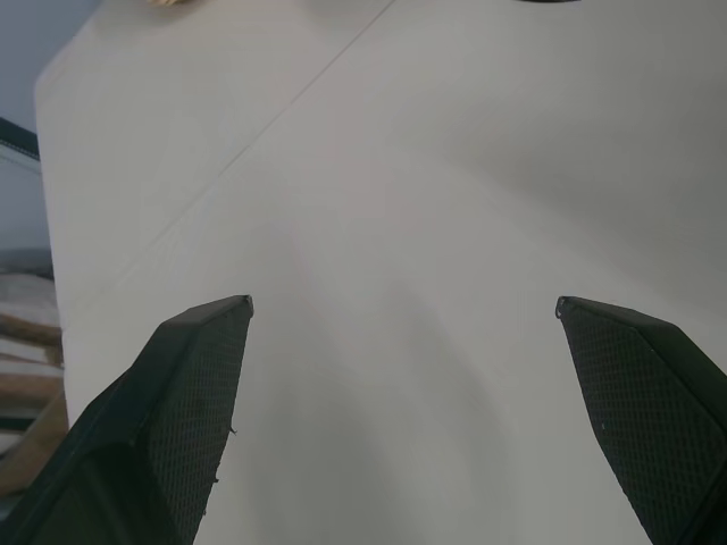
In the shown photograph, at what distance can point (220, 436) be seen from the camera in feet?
0.268

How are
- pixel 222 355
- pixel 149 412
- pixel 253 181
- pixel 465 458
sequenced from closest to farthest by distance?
pixel 149 412 → pixel 222 355 → pixel 465 458 → pixel 253 181

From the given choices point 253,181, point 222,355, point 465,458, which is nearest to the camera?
point 222,355

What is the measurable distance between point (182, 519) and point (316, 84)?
0.303 meters

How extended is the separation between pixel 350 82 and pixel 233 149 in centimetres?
10.4

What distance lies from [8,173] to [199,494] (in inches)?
41.47

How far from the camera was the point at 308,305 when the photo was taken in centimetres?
24.4

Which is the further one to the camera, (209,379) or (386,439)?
(386,439)

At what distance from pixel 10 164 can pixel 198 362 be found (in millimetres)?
1039

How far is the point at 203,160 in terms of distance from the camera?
1.157 feet

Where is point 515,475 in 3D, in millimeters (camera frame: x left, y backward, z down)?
(-53, -157, 71)

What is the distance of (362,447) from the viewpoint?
0.655 ft

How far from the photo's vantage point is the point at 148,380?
0.207ft

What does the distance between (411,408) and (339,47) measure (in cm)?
25.4

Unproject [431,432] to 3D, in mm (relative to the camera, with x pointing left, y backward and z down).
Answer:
(-28, -187, 66)

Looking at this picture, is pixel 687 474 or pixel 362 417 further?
pixel 362 417

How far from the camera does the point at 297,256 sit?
0.264 metres

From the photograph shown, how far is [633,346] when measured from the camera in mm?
76

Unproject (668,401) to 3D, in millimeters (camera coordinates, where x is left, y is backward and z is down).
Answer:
(-46, -67, 19)

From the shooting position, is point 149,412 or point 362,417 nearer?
point 149,412

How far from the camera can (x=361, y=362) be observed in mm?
216

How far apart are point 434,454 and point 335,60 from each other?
26.4 centimetres

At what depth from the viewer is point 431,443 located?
186 mm
